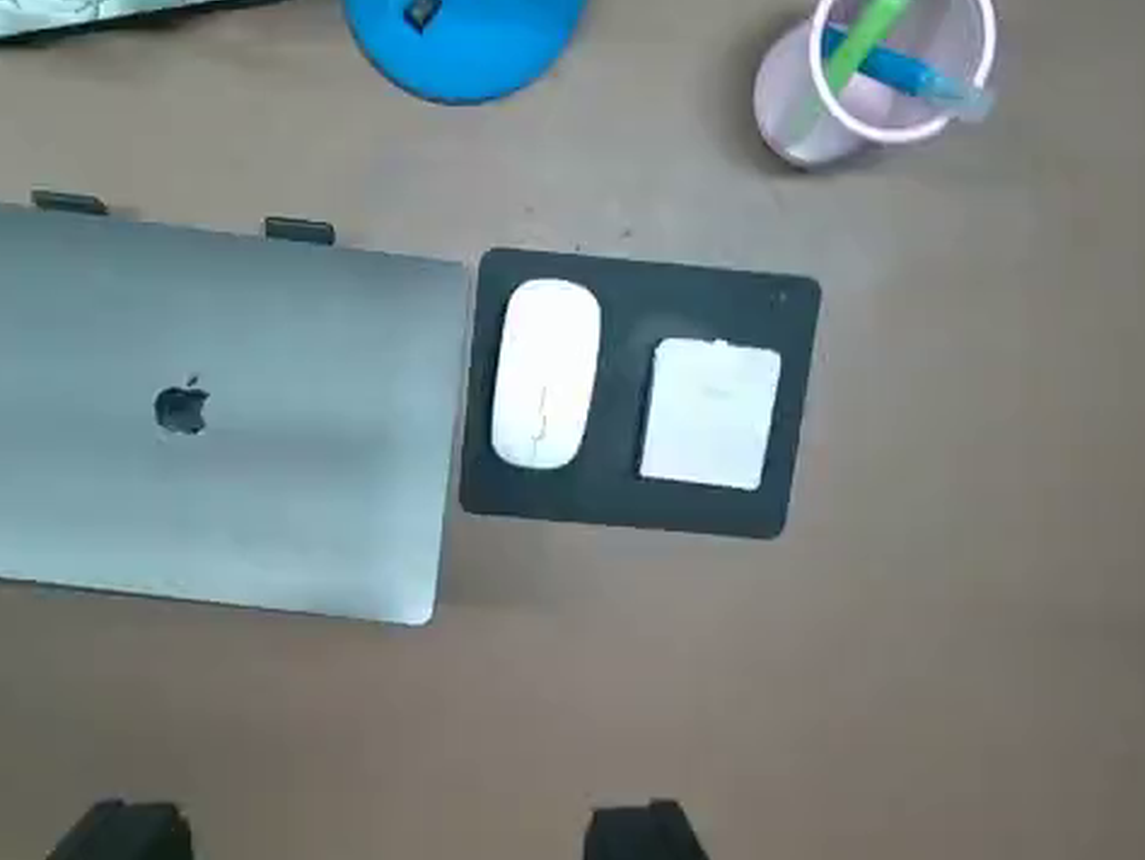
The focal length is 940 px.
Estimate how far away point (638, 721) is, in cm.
62.2
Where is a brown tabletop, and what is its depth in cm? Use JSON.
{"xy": [926, 740], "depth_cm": 62.3}
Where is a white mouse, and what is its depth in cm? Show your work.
Position in the image: (542, 373)
Endpoints: (532, 466), (559, 282)
Apparent span = sqrt((559 - 532)^2 + (466 - 282)^2) = 186 px
Real span: about 11.0 cm
Depth = focal length * real span / apparent span = 940 * 11.0 / 186 = 55.6 cm
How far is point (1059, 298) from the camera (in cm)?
56.6
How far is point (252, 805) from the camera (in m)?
0.636
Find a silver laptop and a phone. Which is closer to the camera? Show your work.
Silver laptop: at (175, 438), depth: about 51.6 cm
Phone: at (708, 414), depth: about 57.9 cm
Depths: 51.6 < 57.9
Closer: silver laptop
